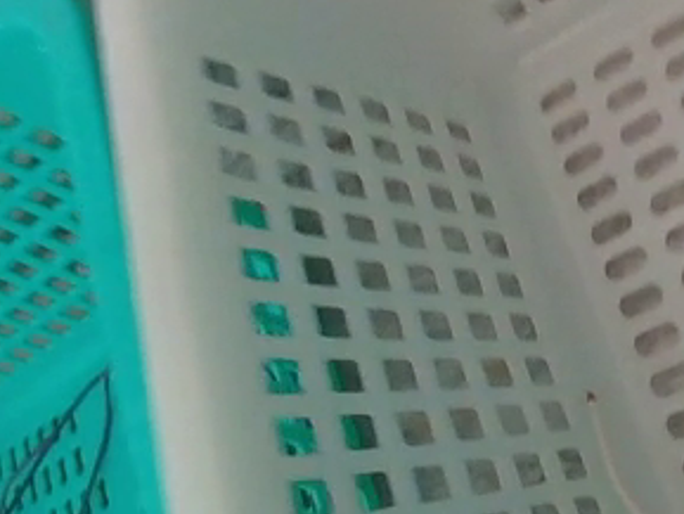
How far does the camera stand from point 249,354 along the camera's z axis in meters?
0.153

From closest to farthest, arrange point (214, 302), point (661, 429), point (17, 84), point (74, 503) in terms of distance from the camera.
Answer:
point (214, 302) → point (661, 429) → point (17, 84) → point (74, 503)

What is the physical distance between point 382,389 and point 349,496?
0.90 inches

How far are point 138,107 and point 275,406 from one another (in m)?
0.061

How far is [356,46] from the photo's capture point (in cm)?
20.6

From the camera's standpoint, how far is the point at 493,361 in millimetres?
194

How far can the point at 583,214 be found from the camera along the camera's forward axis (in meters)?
0.222

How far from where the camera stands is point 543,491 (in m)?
0.182

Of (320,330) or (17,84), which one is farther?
(17,84)

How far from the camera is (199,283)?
158 millimetres

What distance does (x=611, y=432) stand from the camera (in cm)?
20.4

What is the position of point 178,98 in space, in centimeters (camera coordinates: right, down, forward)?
(-3.0, -3.0, 17.2)

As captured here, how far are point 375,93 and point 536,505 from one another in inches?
3.70

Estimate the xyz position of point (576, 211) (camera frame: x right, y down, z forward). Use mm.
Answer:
(57, -11, 223)

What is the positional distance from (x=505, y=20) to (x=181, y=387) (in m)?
0.127

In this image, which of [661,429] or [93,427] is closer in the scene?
[661,429]

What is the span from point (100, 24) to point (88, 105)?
1.6 cm

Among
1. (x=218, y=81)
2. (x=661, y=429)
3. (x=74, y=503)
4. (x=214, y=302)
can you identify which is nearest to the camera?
(x=214, y=302)

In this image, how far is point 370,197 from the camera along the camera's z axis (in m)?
0.191

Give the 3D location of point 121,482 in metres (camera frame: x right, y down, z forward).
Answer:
(-0.072, 0.073, 0.309)

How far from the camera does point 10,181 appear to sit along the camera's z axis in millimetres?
258

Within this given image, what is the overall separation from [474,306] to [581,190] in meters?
0.048

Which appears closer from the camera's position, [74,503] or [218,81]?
[218,81]
